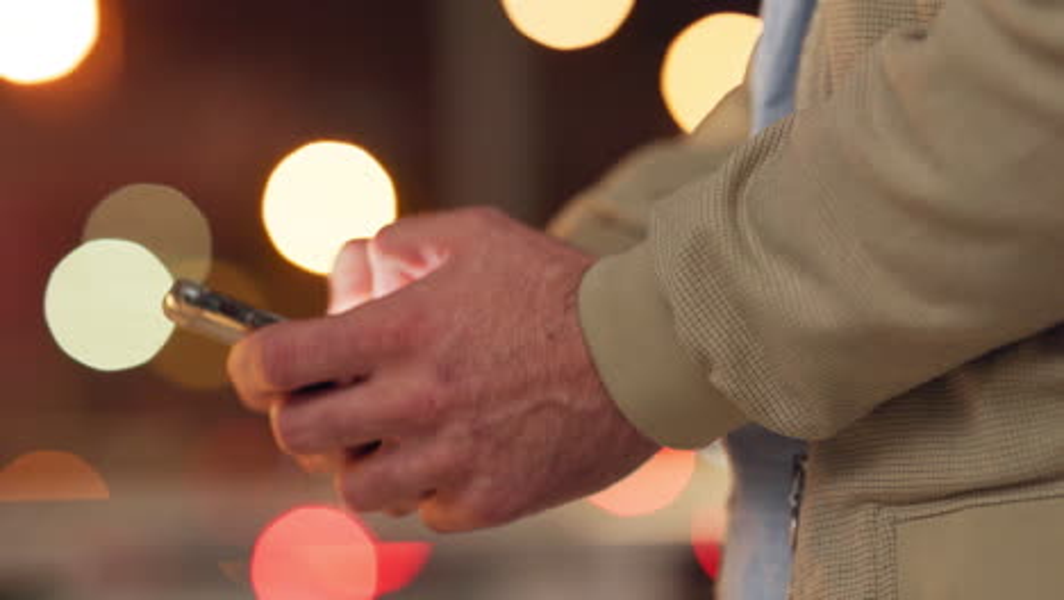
(1) Let me know the depth of the smartphone at pixel x=233, y=330. Use centimeters. Just the number.
Solution: 102.9
(2) need distance the smartphone at pixel x=233, y=330 to the ribbed knit cuff at pixel x=649, y=355
Use centimeters. Just the number.
Solution: 19.2
(3) How far is the ribbed knit cuff at pixel x=649, y=355 from where the picture was taken in centimeters? Just the number.
Solution: 94.6
(4) Tell me how long the ribbed knit cuff at pixel x=649, y=355 is, end to end. Use centimeters. Just the number.
Solution: 8.3
